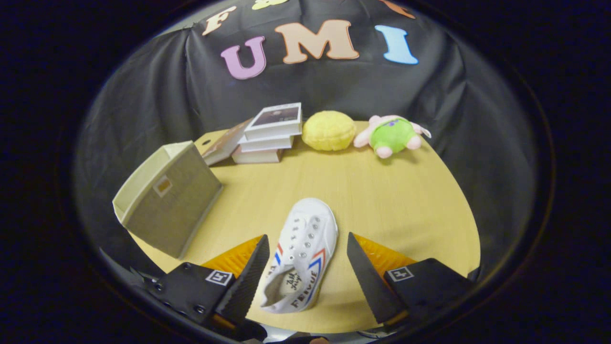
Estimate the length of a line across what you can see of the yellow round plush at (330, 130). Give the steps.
Physical span ~ 15.4 cm
Opposite edges: (302, 130), (355, 130)
Span in pixels = 355 - 302 = 53 px
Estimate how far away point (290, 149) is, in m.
0.50
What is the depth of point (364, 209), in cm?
29.7
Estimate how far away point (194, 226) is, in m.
0.29
